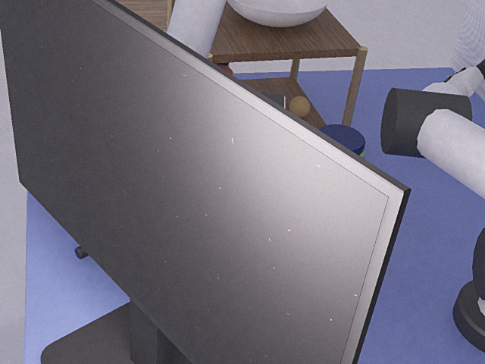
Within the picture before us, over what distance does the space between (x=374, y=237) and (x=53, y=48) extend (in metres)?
0.417

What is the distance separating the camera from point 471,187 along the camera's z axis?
0.901 meters

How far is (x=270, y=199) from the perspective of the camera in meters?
0.508

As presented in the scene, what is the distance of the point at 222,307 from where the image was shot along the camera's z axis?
619mm

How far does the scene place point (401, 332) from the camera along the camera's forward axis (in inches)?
37.66

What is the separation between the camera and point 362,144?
105.3cm

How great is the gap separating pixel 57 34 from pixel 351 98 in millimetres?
663

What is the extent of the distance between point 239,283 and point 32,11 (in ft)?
1.180

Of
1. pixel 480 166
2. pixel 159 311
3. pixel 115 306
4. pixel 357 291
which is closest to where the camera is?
pixel 357 291

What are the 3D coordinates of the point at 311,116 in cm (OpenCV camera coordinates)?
(13.8, -13.2, 137.1)

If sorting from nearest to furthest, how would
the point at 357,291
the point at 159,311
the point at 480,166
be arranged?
the point at 357,291 → the point at 159,311 → the point at 480,166

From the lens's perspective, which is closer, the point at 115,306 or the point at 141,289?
the point at 141,289

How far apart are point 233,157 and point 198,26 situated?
470 mm

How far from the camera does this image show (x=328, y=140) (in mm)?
445

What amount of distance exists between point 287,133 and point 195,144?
0.380 feet

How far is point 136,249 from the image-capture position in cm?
71.5

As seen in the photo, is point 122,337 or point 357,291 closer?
point 357,291

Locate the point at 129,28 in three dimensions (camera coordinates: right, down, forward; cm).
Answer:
(-9.5, -12.9, 57.4)

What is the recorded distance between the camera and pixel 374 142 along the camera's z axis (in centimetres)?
134.3

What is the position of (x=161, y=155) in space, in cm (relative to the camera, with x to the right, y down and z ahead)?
(-7.3, -2.3, 60.8)

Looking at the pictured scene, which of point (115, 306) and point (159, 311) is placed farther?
point (115, 306)

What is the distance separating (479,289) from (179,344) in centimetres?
44.2

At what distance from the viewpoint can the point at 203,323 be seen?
658 millimetres
